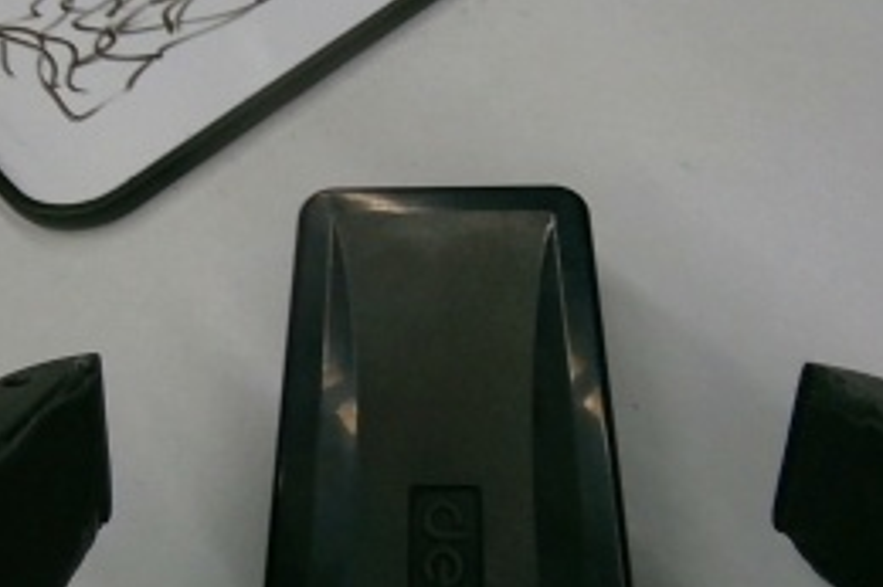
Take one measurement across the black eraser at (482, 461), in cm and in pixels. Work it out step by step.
Actual size ~ 4.8 cm
Edge pixels: (276, 461), (616, 461)
Apparent size = 616 - 276 = 340 px
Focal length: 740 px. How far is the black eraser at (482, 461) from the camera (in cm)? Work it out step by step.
Distance from the camera = focal length * actual size / apparent size = 740 * 4.8 / 340 = 10.4 cm
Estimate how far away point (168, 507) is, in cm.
13.1
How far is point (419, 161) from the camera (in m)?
0.161
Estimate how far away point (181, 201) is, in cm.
16.0
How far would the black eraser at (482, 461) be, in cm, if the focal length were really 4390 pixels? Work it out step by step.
Distance from the camera = focal length * actual size / apparent size = 4390 * 4.8 / 340 = 62.0 cm
